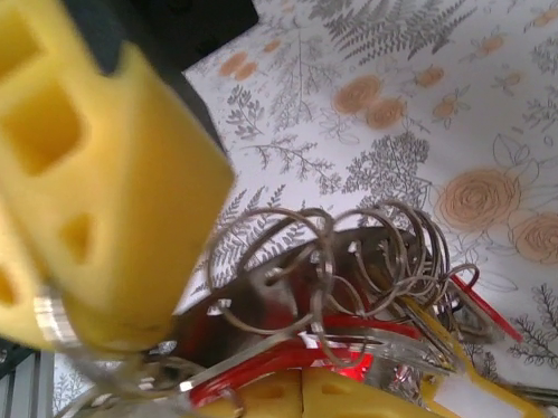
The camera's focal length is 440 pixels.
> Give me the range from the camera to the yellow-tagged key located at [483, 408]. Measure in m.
0.161
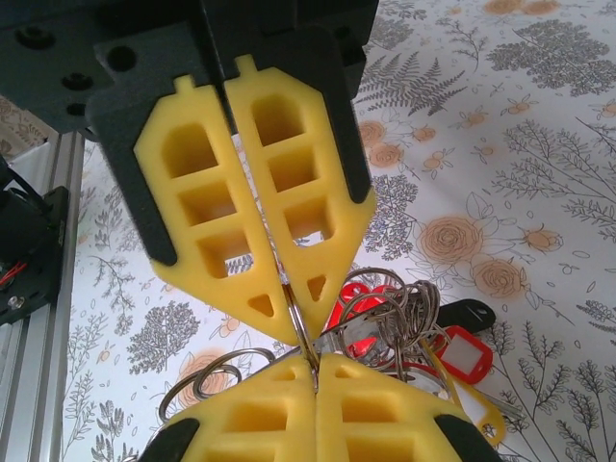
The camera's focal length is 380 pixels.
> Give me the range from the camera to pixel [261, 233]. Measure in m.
0.083
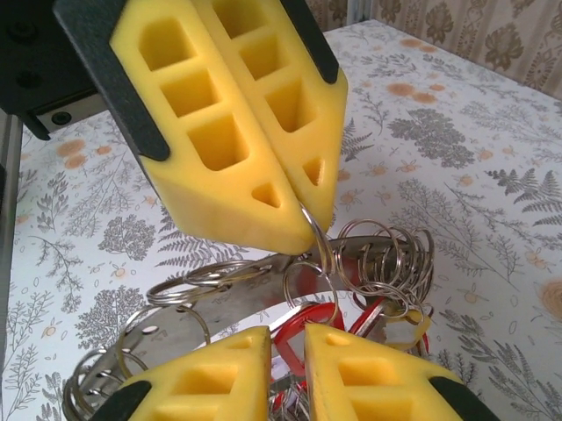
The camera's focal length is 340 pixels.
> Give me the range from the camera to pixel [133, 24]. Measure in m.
0.069
